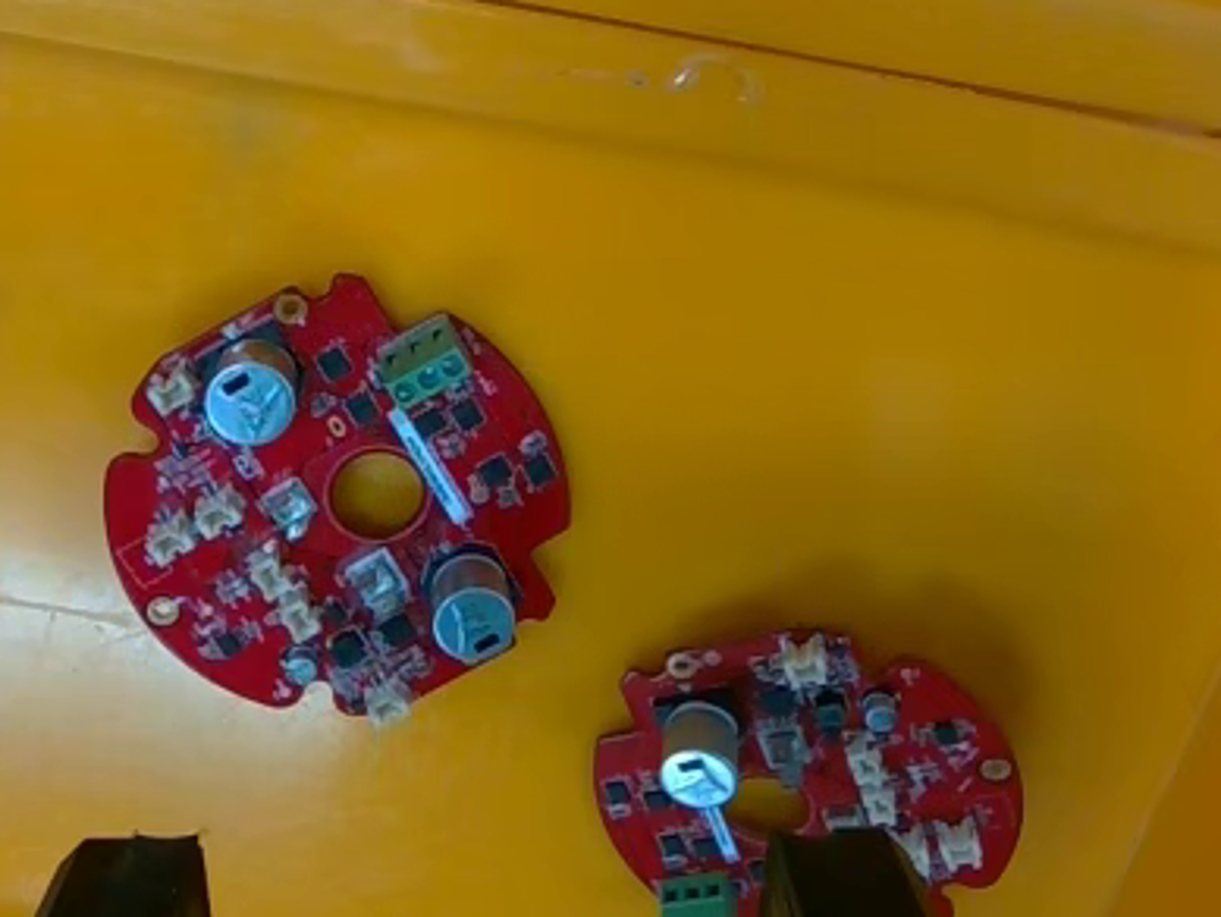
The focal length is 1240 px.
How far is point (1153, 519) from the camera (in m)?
0.254
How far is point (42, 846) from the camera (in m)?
0.296
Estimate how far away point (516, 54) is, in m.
0.161
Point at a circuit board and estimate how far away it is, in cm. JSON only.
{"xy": [249, 566], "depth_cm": 24.8}
